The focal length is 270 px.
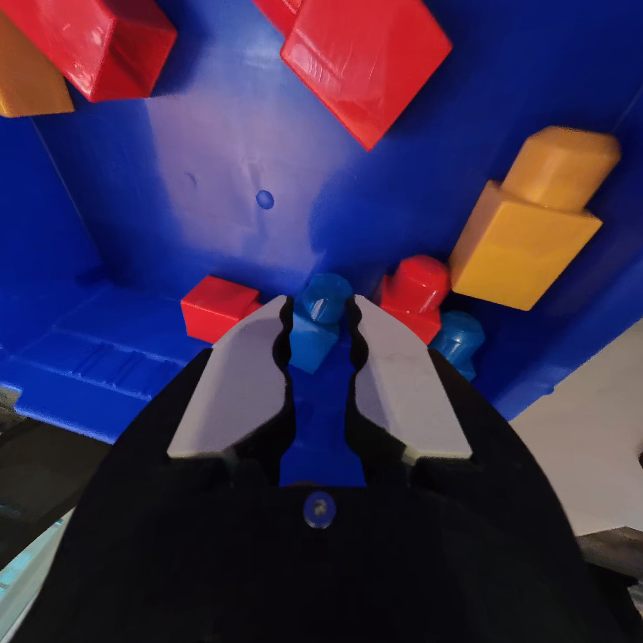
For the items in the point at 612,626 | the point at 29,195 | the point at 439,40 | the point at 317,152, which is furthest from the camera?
the point at 29,195

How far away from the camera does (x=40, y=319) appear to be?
0.573 ft

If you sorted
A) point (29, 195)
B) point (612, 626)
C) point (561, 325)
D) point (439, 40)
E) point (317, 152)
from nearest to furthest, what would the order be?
point (612, 626)
point (439, 40)
point (561, 325)
point (317, 152)
point (29, 195)

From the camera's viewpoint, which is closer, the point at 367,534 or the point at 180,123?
the point at 367,534

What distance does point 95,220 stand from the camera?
0.179 metres

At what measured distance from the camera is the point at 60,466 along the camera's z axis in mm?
721

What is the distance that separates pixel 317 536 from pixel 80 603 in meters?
0.035

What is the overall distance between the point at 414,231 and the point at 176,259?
153mm

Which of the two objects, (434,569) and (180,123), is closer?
(434,569)

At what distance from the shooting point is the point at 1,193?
14.1 cm

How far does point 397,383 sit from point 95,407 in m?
0.170

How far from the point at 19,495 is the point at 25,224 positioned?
92.2 centimetres

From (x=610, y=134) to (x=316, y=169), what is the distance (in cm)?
10.9

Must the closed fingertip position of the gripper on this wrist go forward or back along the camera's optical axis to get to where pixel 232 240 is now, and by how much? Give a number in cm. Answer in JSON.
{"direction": "forward", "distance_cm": 2.1}

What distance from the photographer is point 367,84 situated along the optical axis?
79 millimetres

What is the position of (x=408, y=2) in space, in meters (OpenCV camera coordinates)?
(0.022, -0.079, 0.067)

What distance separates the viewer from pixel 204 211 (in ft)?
0.510

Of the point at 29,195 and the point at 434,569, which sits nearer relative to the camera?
the point at 434,569

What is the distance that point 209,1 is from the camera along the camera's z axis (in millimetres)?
99

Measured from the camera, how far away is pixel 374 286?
0.526 feet

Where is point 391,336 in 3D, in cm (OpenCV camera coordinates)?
(2.6, 0.6, 9.8)

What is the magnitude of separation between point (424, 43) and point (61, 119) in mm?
180

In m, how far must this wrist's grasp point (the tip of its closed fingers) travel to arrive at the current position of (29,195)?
0.176

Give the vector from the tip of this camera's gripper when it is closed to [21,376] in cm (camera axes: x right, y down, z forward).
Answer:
(-17.6, 4.3, 1.6)

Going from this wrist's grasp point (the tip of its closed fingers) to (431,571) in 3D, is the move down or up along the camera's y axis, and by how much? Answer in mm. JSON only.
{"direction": "down", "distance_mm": 49}

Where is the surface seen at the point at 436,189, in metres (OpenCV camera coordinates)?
(0.051, -0.059, 0.120)

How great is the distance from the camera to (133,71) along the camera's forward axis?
0.105 m
